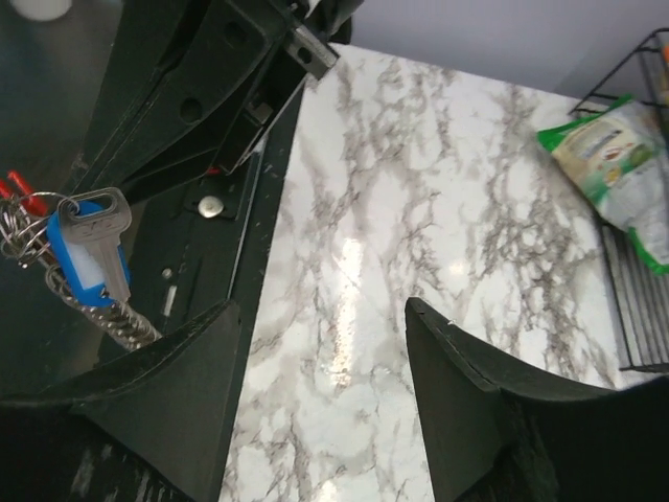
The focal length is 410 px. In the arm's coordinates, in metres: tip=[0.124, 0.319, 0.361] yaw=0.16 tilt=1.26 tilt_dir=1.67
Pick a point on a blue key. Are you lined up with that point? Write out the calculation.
Blue key: pixel (85, 274)
Spot straight below the gripper: (279, 384)
Error right in the image ~ -0.093 m
Error up in the image ~ 0.018 m
Image right, in the arm's axes = (cos(yaw), sin(yaw)) = (cos(0.16), sin(0.16)) = (0.987, 0.159)
Image up, in the arm's axes = (-sin(yaw), cos(yaw)) = (-0.159, 0.987)
Move = error right * image right + error up * image up = -0.093 * (0.987, 0.159) + 0.018 * (-0.159, 0.987) = (-0.095, 0.003) m
New position = tip + move = (0.124, 0.319) + (-0.095, 0.003) = (0.029, 0.322) m
Distance to move = sqrt((-0.095)**2 + 0.003**2) = 0.095 m
Lined up (within 0.02 m)? 0.095 >= 0.02, so no
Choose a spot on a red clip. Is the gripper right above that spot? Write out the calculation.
Red clip: pixel (33, 201)
Spot straight below the gripper: (279, 384)
Error right in the image ~ -0.110 m
Error up in the image ~ 0.040 m
Image right, in the arm's axes = (cos(yaw), sin(yaw)) = (cos(0.16), sin(0.16)) = (0.987, 0.159)
Image up, in the arm's axes = (-sin(yaw), cos(yaw)) = (-0.159, 0.987)
Move = error right * image right + error up * image up = -0.110 * (0.987, 0.159) + 0.040 * (-0.159, 0.987) = (-0.115, 0.022) m
New position = tip + move = (0.124, 0.319) + (-0.115, 0.022) = (0.009, 0.341) m
Distance to move = sqrt((-0.115)**2 + 0.022**2) = 0.117 m
Lined up (within 0.02 m)? 0.117 >= 0.02, so no
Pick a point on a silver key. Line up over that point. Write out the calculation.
Silver key: pixel (96, 230)
Spot straight below the gripper: (279, 384)
Error right in the image ~ -0.088 m
Error up in the image ~ 0.032 m
Image right, in the arm's axes = (cos(yaw), sin(yaw)) = (cos(0.16), sin(0.16)) = (0.987, 0.159)
Image up, in the arm's axes = (-sin(yaw), cos(yaw)) = (-0.159, 0.987)
Move = error right * image right + error up * image up = -0.088 * (0.987, 0.159) + 0.032 * (-0.159, 0.987) = (-0.092, 0.018) m
New position = tip + move = (0.124, 0.319) + (-0.092, 0.018) = (0.032, 0.337) m
Distance to move = sqrt((-0.092)**2 + 0.018**2) = 0.094 m
Lined up to begin with (within 0.02 m)? 0.094 >= 0.02, so no
